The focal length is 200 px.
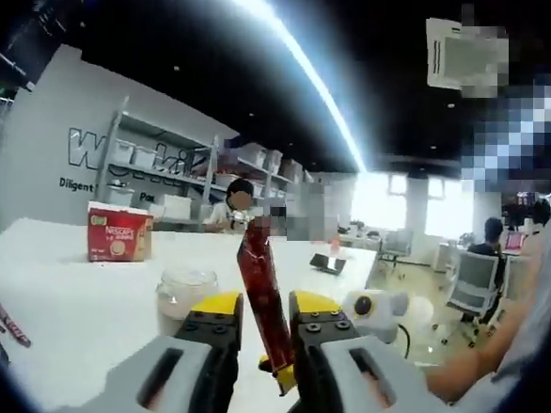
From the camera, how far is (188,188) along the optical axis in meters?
3.07

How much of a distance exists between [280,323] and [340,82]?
279.3cm

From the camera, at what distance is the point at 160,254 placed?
27.65 inches

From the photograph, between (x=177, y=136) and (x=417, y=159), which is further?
(x=417, y=159)

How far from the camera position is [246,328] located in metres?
0.35

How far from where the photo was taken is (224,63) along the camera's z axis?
6.479 feet

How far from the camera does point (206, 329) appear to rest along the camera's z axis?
68mm

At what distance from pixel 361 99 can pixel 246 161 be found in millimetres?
2211

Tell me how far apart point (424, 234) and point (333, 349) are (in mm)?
5945

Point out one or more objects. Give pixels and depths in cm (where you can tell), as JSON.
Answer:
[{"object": "red coffee pouch", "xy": [263, 298], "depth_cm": 10.2}, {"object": "red sachet", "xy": [7, 322]}, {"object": "glass cup", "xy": [185, 295]}, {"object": "white table", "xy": [72, 322]}]

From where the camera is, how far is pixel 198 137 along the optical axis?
10.382 feet

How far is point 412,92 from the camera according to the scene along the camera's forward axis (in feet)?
6.06

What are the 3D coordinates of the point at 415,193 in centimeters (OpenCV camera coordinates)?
(394.1, -34.3, 456.8)

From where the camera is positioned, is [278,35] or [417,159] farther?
[417,159]

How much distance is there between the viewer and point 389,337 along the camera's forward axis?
153 millimetres

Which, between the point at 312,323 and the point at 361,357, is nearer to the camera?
the point at 361,357

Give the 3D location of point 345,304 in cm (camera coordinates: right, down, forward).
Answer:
(8.3, 11.6, 20.4)

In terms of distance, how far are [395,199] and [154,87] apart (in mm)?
6053
